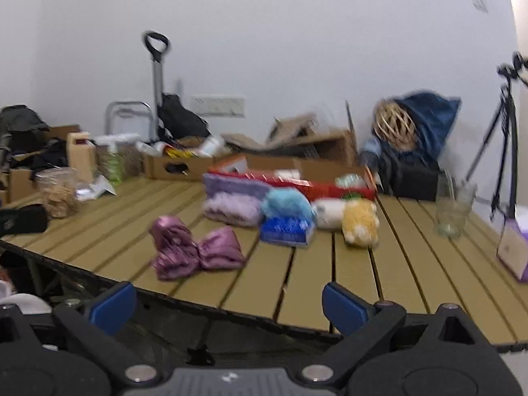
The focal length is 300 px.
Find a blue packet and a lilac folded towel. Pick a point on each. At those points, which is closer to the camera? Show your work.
Blue packet: at (286, 230), depth ≈ 44.5 cm
Lilac folded towel: at (230, 207), depth ≈ 50.3 cm
Comparison: 44.5 < 50.3
Closer: blue packet
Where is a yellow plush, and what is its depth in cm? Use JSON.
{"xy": [360, 227], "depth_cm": 41.9}
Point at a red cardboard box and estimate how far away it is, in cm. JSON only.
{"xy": [310, 184], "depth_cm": 53.5}
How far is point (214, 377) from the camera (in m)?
0.055
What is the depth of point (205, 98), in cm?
133.4
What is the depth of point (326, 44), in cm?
110.0
